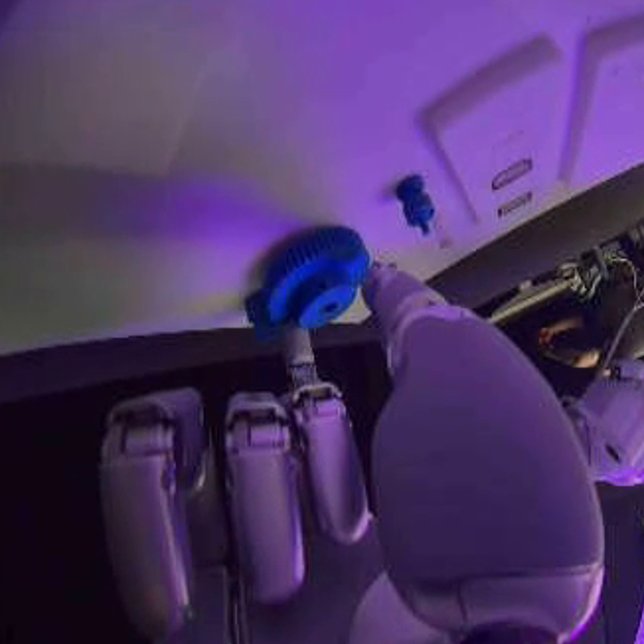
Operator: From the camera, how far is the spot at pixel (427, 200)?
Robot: From the lens, the spot at pixel (427, 200) is about 11.2 centimeters away.
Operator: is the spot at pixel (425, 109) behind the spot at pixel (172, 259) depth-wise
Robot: No.
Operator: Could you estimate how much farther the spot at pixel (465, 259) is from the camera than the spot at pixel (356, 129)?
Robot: In this image, the spot at pixel (465, 259) is behind the spot at pixel (356, 129) by roughly 15.3 centimeters.
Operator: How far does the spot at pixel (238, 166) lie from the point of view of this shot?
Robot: From where the picture was taken, the spot at pixel (238, 166) is about 8.2 centimeters away.
